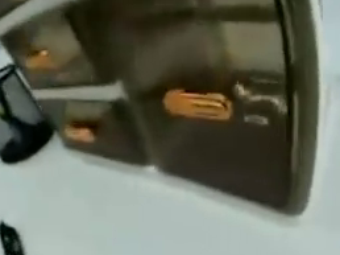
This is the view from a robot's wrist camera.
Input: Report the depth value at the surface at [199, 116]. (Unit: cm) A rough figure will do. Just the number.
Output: 15
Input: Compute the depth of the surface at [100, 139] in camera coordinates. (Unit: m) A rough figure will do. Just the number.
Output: 0.22
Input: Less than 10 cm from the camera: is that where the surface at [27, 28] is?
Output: No.
